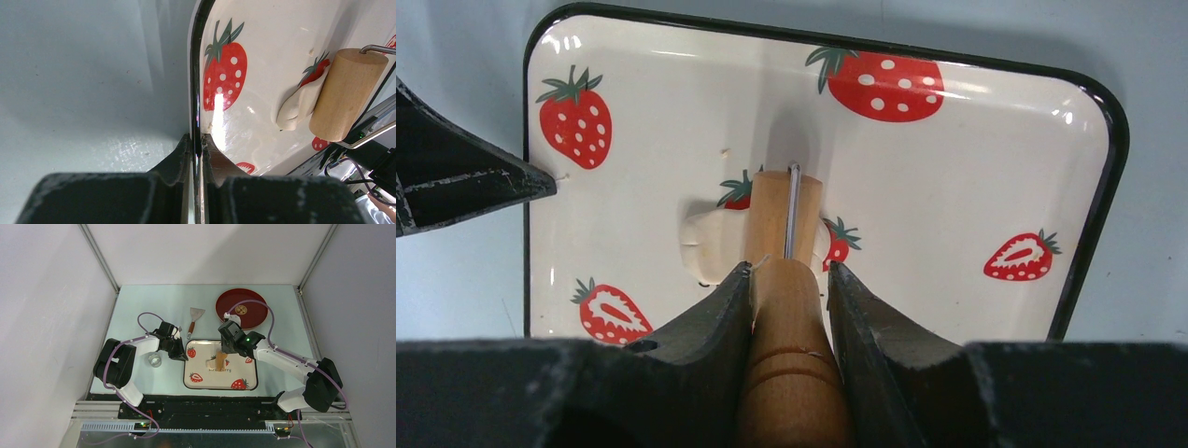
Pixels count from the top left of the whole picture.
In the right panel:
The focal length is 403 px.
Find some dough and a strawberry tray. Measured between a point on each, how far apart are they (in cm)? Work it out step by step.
Dough: at (705, 244), depth: about 26.1 cm
Strawberry tray: at (956, 177), depth: about 24.2 cm
Difference across the image: about 16.1 cm
Depth difference = 26.1 - 24.2 = 1.9 cm
Distance = sqrt(difference across the image^2 + depth difference^2) = sqrt(16.1^2 + 1.9^2) = 16.2 cm
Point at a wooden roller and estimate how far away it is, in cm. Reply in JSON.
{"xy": [779, 210], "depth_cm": 21.8}
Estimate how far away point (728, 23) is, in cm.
23.3
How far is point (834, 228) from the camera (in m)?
0.259
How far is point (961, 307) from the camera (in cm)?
25.9
